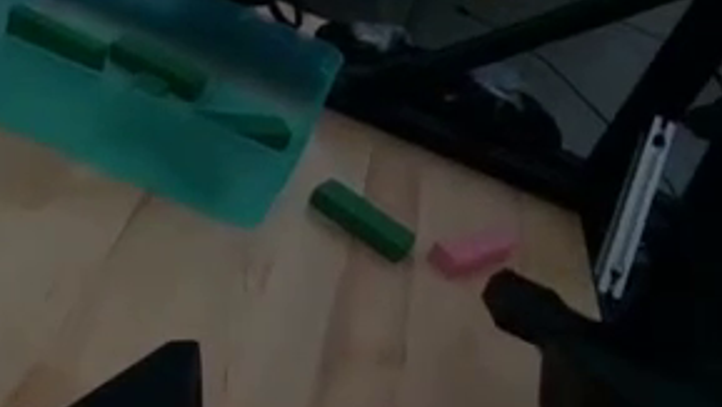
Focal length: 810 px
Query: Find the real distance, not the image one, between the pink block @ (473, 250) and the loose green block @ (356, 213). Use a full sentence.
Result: The real-world distance between the pink block @ (473, 250) and the loose green block @ (356, 213) is approximately 3.7 inches.
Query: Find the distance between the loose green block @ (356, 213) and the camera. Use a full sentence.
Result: From the lens, the loose green block @ (356, 213) is about 22.3 inches away.
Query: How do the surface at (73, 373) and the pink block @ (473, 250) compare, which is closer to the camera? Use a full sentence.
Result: Of the surface at (73, 373) and the pink block @ (473, 250), the shallower in depth is the surface at (73, 373).
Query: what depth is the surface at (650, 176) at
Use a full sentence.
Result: Relative to the camera, the surface at (650, 176) sits at a depth of 26.2 inches.
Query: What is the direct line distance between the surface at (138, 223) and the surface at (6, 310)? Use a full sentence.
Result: The 3D distance between the surface at (138, 223) and the surface at (6, 310) comes to 4.3 inches.
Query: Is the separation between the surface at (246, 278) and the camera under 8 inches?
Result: No
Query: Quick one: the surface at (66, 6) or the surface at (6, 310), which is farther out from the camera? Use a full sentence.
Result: Of the surface at (6, 310) and the surface at (66, 6), the more distant from the viewpoint is the surface at (66, 6).
